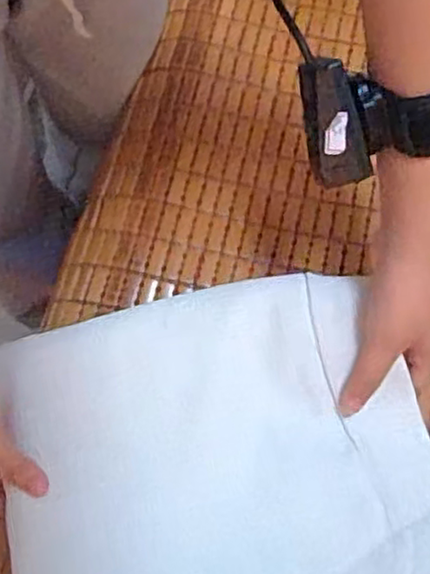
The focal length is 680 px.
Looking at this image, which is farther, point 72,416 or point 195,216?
point 195,216

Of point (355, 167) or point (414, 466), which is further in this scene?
point (414, 466)

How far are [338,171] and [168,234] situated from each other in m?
0.201

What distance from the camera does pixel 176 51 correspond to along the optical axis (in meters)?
0.610

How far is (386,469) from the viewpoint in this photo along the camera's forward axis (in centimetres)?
46.5

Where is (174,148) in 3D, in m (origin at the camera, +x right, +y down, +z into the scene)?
(-0.035, -0.119, 0.584)

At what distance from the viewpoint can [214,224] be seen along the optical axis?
56.4 centimetres

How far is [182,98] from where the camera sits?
1.965ft

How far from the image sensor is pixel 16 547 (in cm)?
43.8

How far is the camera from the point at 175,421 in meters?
0.468

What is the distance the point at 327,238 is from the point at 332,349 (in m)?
0.115

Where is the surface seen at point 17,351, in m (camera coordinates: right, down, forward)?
(-0.131, 0.043, 0.457)

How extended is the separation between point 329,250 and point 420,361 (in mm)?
129

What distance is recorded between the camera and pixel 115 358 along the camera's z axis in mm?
474

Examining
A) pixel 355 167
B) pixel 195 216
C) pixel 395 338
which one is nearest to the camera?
pixel 355 167

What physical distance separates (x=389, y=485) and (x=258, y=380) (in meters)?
0.110

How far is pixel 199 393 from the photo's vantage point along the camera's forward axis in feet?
1.557

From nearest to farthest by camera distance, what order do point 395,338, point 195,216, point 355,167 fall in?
point 355,167 → point 395,338 → point 195,216

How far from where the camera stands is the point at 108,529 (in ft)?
1.431

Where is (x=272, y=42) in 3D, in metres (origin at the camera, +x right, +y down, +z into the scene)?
(0.052, -0.223, 0.616)

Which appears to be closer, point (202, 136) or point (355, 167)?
point (355, 167)

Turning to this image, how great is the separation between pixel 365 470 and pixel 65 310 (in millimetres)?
259

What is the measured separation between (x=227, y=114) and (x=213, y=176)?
61mm
